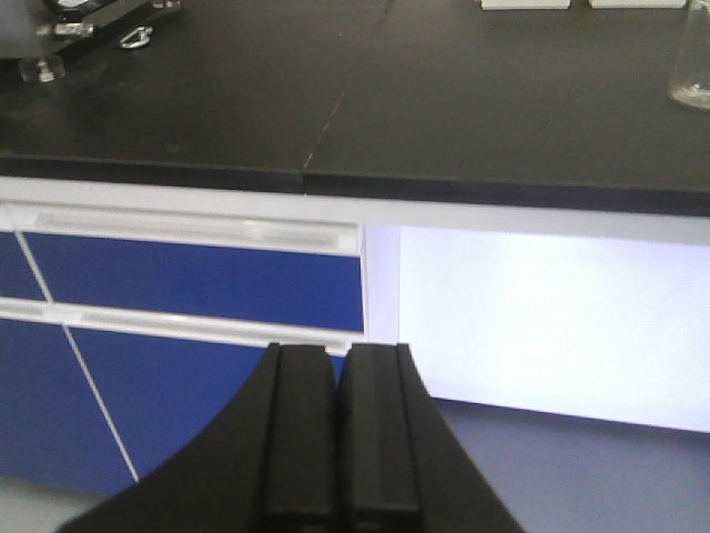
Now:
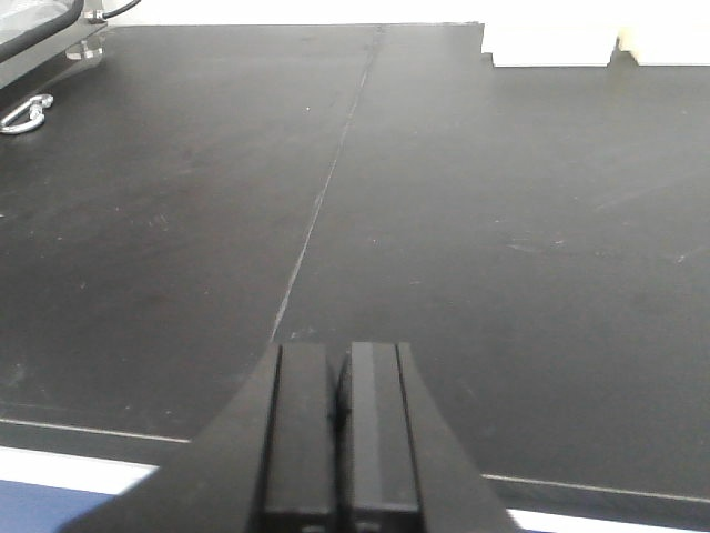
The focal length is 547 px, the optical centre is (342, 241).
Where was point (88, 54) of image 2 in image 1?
[168, 5]
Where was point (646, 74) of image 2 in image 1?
[596, 13]
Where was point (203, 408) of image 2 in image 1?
[283, 160]
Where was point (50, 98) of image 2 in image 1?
[150, 28]
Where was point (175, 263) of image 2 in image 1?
[257, 109]
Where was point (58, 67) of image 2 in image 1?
[148, 12]
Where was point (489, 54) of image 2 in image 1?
[479, 1]
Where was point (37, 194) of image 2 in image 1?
[156, 79]
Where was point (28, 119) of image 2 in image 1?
[138, 40]
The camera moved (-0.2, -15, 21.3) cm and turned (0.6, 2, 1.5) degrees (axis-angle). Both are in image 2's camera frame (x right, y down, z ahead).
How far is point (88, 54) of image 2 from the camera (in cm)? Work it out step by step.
In image 1: (168, 5)
Lens distortion: small
Without the rotation = (168, 5) rotated by (-0.6, -2, -1.5) degrees = (141, 14)
Parallax in x = 141 - 88 = 53 px
Pixels from centre = 141 - 342 = -201 px
Depth = (focal length * move right - pixels from centre * move ahead) / parallax = (547 * (-0.2) - (-201) * 21.3) / 53 = (-109.4 - (-4281.3)) / 53 = 4171.9 / 53 = 78.7 cm
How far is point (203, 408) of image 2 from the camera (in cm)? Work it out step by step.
In image 1: (283, 160)
Lens distortion: small
Without the rotation = (283, 160) rotated by (-0.6, -2, -1.5) degrees = (262, 167)
Parallax in y = 167 - 408 = -241 px
Pixels from centre = 167 - 241 = -74 px
Depth = (focal length * move down - pixels from centre * move ahead) / parallax = (547 * (-15) - (-74) * 21.3) / (-241) = (-8205 - (-1576.2)) / (-241) = -6628.8 / (-241) = 27.5 cm
